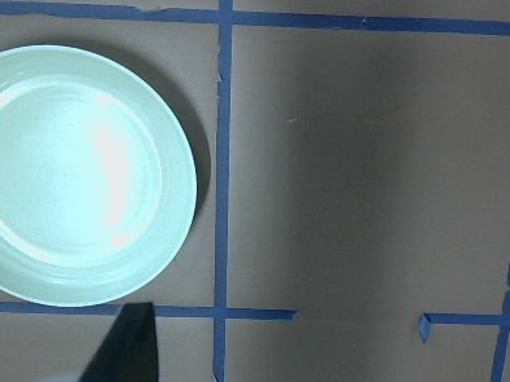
fingertips—the plate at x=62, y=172 distance? Answer in cm.
35.1 cm.
